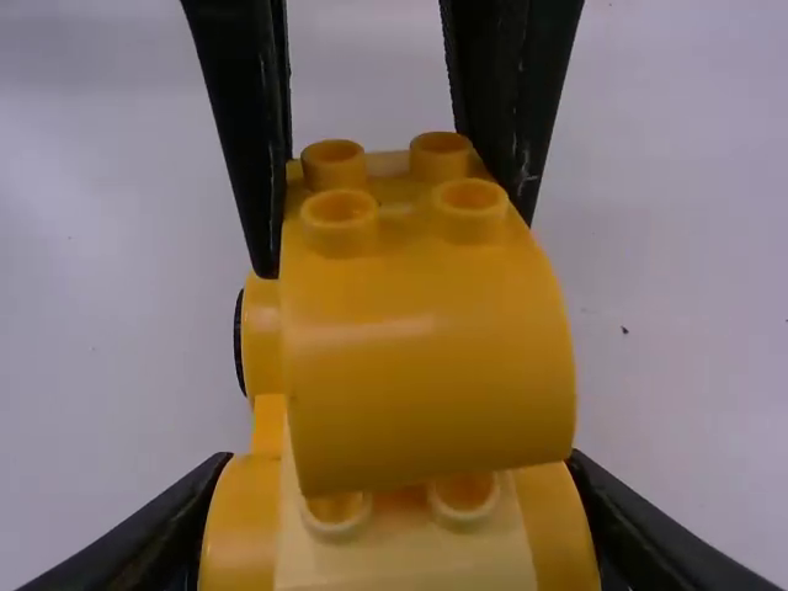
Query: How far left or right should I steer the arm to line up with the curved block near <425, 357>? Measure in mm. Leave out the unit. Positive means right.
Result: 3
